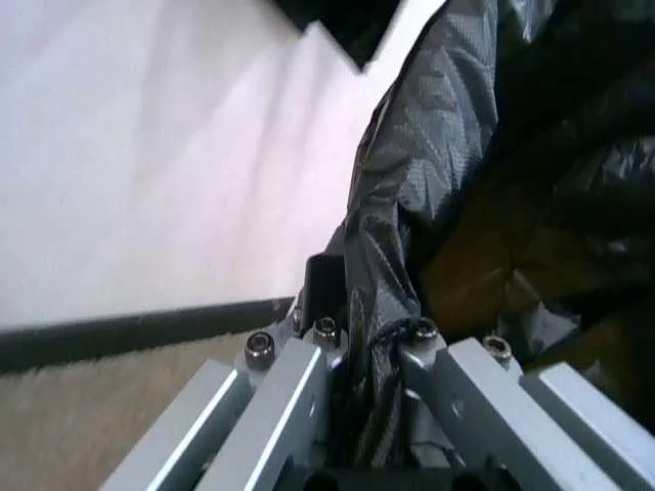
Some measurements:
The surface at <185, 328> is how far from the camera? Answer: Roughly 0.508 m
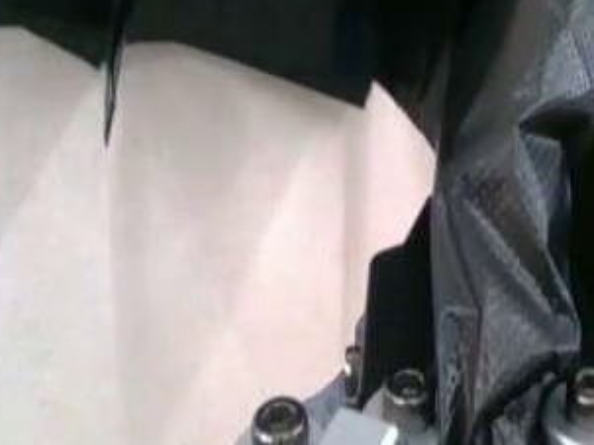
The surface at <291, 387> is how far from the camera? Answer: Roughly 0.457 m
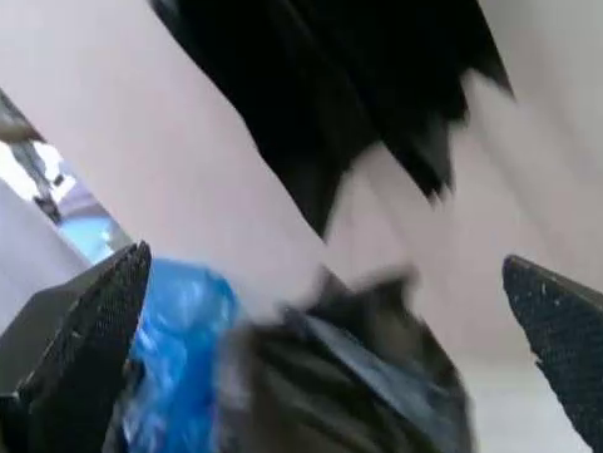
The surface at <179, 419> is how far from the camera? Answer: Roughly 0.723 m
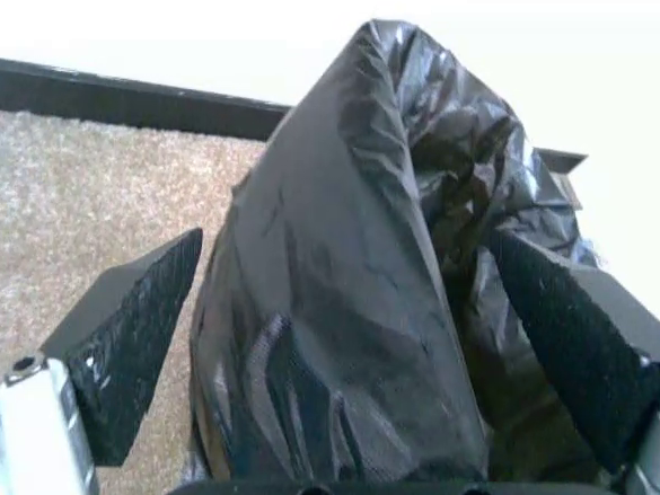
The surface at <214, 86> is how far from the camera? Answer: Roughly 0.437 m
